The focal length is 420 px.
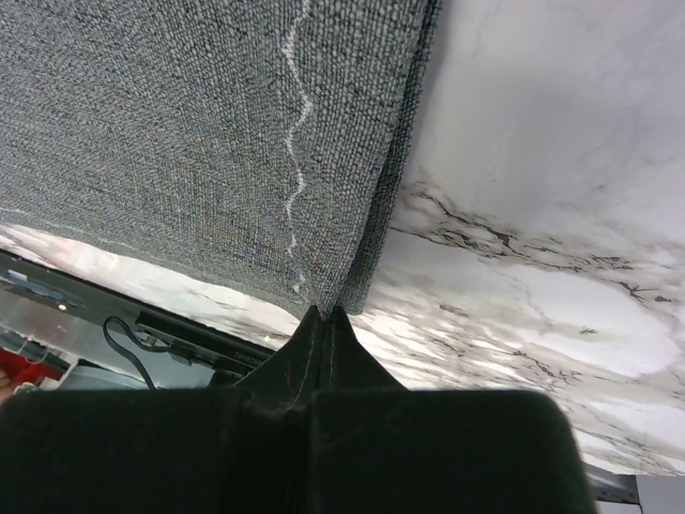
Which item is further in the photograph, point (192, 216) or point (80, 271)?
point (80, 271)

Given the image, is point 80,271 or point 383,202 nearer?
point 383,202

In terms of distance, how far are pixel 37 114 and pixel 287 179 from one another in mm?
80

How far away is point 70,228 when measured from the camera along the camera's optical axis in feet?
0.615

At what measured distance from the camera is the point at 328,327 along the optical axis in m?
0.120

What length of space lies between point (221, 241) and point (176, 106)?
2.34 inches

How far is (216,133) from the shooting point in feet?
0.351

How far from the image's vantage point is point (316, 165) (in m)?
0.103

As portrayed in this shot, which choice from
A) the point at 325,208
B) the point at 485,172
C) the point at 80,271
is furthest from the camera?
the point at 80,271

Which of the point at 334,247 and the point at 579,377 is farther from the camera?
the point at 579,377

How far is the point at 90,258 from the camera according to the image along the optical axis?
0.240m

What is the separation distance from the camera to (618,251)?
10.1cm

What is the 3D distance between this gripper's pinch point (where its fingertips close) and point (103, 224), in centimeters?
10.3

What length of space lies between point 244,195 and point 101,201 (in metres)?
0.070

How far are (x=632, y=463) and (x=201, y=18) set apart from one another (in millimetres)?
326

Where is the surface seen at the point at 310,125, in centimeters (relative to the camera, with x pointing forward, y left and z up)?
(9.4, 0.8, 3.0)

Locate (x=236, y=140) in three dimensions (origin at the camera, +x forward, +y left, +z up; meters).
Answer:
(0.107, 0.028, 0.030)

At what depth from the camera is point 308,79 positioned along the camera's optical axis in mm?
84

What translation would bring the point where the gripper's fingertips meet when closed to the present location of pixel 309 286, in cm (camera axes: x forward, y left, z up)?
(0.2, 0.7, 1.0)

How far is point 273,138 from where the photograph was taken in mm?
101

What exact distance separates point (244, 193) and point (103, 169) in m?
0.054

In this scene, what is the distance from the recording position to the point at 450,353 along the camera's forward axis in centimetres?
19.3

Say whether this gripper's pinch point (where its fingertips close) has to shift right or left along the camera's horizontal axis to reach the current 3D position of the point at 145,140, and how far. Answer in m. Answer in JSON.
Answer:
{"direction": "left", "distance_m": 0.051}

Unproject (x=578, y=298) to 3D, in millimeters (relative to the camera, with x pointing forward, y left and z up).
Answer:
(123, -69, -12)

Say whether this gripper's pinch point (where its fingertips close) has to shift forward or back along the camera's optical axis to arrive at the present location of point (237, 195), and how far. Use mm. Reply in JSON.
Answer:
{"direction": "back", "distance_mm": 23}

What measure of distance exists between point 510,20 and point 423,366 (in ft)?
0.605

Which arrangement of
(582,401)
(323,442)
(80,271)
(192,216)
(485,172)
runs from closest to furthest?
(323,442)
(485,172)
(192,216)
(582,401)
(80,271)
